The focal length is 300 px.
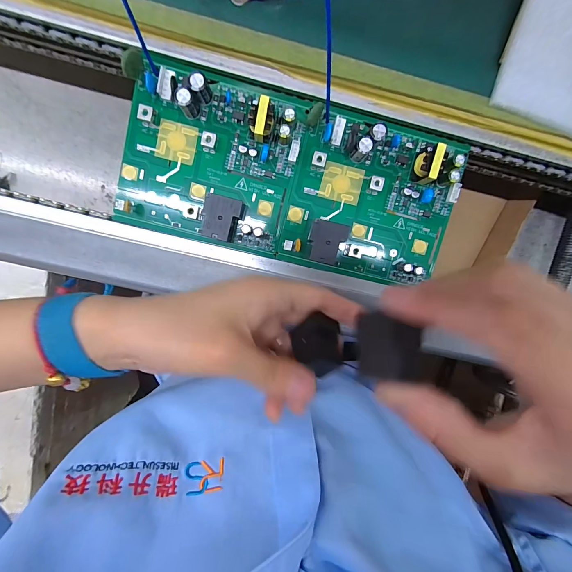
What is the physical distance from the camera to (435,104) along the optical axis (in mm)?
217

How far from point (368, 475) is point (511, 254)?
0.32 metres

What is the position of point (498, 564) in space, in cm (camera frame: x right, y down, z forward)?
(13.5, 17.6, 18.9)

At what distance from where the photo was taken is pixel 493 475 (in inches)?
4.65

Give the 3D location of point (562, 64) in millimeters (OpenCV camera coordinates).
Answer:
(193, -154, 208)

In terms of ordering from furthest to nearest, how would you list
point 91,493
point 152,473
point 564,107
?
point 564,107
point 152,473
point 91,493

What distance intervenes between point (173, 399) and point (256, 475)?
0.07 m

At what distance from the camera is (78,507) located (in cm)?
14.1

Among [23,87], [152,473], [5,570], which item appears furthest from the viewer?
[23,87]

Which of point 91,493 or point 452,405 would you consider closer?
point 452,405

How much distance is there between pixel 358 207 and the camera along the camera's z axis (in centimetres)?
24.1

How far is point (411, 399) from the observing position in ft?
0.41

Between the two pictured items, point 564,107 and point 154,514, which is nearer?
point 154,514

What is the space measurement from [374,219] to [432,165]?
5.5 cm

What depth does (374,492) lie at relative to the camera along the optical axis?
18.2 centimetres

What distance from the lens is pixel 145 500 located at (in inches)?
6.29

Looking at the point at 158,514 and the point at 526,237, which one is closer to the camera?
the point at 158,514

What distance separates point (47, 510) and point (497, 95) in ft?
1.18

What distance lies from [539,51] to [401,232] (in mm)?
147

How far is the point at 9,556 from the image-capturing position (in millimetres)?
117

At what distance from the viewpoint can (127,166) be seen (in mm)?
229

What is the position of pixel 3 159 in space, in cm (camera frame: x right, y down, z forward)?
(-30.4, -13.6, 32.1)

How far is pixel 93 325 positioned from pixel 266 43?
214 millimetres
